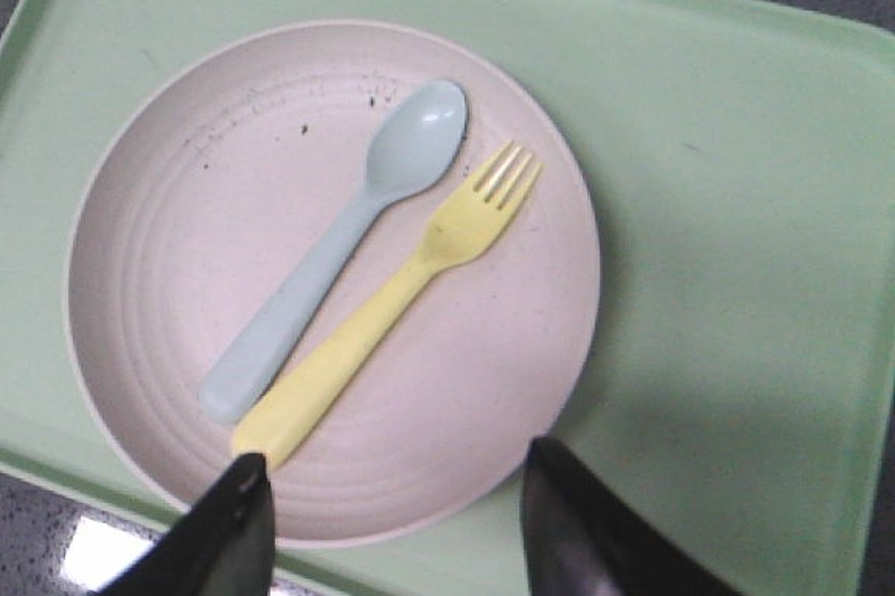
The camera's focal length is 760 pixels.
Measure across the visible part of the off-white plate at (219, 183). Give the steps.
Physical size ≈ 19.5 cm
Edge pixels: (89, 193), (580, 368)
Apparent size = √((580 − 89)² + (368 − 193)²) = 521 px
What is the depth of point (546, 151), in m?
0.285
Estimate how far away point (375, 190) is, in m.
0.301
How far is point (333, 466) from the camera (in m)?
0.282
